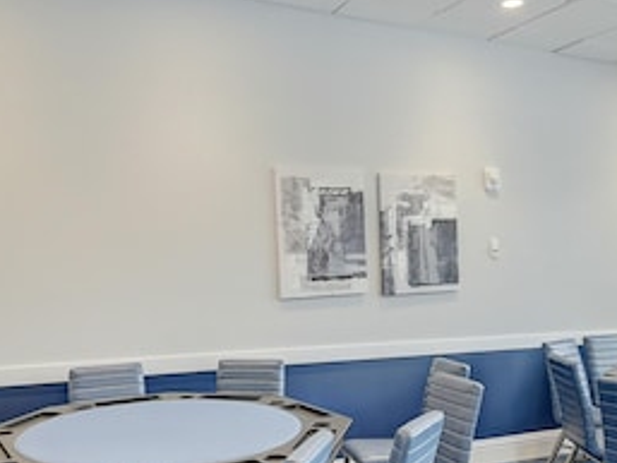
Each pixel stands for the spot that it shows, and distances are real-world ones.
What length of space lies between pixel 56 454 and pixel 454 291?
10.7ft

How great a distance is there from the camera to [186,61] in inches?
167

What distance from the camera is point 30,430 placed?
8.94 feet

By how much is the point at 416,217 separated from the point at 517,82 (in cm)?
142

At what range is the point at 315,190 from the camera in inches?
178

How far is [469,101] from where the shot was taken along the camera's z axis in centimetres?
513

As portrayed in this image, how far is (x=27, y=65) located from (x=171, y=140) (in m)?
0.86

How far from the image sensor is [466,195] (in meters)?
5.06

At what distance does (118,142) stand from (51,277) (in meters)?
0.86

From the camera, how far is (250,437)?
2560mm

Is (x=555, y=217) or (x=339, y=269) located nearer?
(x=339, y=269)

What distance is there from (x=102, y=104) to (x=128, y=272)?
3.19ft

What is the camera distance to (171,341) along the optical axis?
13.4 ft

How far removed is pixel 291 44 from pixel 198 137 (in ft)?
2.96

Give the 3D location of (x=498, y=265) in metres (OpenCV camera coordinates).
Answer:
(1.44, 0.27, 5.15)

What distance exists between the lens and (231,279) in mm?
4281

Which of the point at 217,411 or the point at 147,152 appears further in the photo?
the point at 147,152

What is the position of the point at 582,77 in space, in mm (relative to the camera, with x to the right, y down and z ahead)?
(2218, -1225, 5577)

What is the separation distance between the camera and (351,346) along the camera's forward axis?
15.0 feet

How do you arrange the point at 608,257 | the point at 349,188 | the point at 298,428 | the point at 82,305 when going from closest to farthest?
1. the point at 298,428
2. the point at 82,305
3. the point at 349,188
4. the point at 608,257

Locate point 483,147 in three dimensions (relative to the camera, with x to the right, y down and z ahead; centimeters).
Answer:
(132, -62, 516)

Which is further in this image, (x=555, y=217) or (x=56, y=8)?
(x=555, y=217)

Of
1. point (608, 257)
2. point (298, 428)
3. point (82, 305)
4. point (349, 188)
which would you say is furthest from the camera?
point (608, 257)
